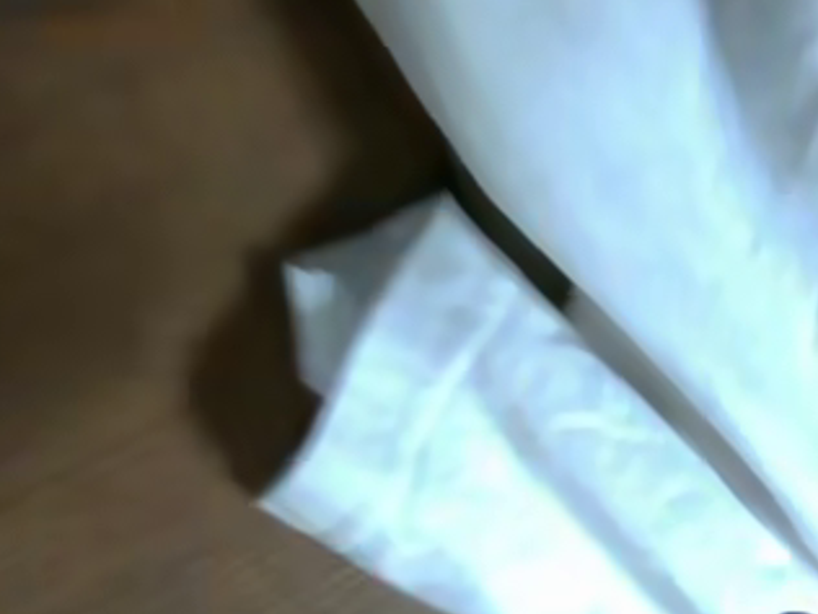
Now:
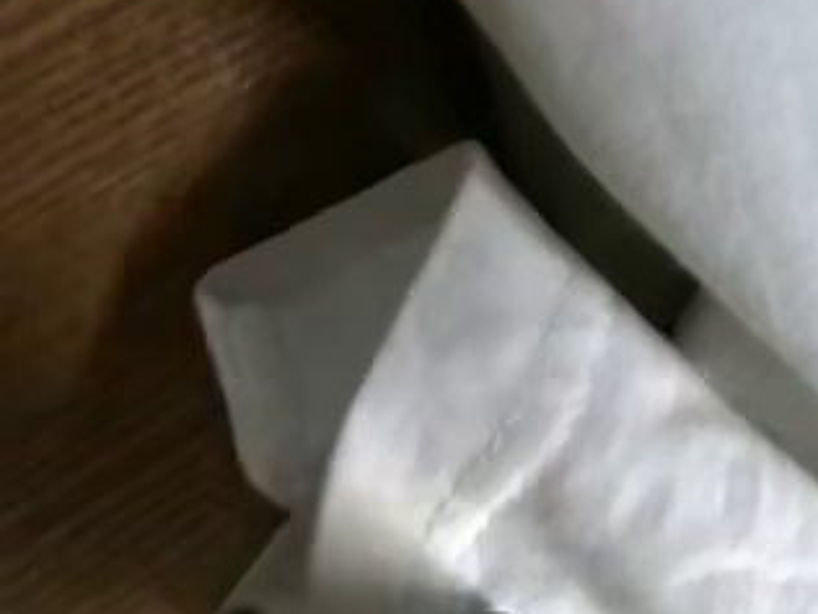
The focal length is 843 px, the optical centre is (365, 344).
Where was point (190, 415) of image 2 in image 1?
[278, 344]
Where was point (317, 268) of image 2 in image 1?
[357, 253]
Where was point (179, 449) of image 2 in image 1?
[271, 364]
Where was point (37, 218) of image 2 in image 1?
[207, 224]
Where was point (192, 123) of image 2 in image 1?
[293, 179]
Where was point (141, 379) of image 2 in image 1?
[253, 320]
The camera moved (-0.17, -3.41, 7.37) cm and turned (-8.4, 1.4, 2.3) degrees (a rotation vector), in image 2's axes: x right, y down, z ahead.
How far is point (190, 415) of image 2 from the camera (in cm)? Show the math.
Match in image 1: (278, 344)
Lens distortion: small
With the camera's turn undone = (278, 344) rotated by (8.4, -1.4, -2.3) degrees = (254, 223)
Disparity in y = 223 − 415 = -192 px
Pixels from centre = 223 − 344 = -121 px
Depth = (focal length × move down − pixels from centre × move ahead) ÷ disparity = (843 × (-3.41) − (-121) × 7.37) ÷ (-192) = (-2874.63 − (-891.77)) ÷ (-192) = -1982.86 ÷ (-192) = 10.3 cm
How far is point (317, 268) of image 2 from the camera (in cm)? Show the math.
Match in image 1: (357, 253)
Lens distortion: small
With the camera's turn undone = (357, 253) rotated by (8.4, -1.4, -2.3) degrees = (330, 126)
Disparity in y = 126 − 268 = -142 px
Pixels from centre = 126 − 344 = -218 px
Depth = (focal length × move down − pixels from centre × move ahead) ÷ disparity = (843 × (-3.41) − (-218) × 7.37) ÷ (-142) = (-2874.63 − (-1606.66)) ÷ (-142) = -1267.97 ÷ (-142) = 8.9 cm
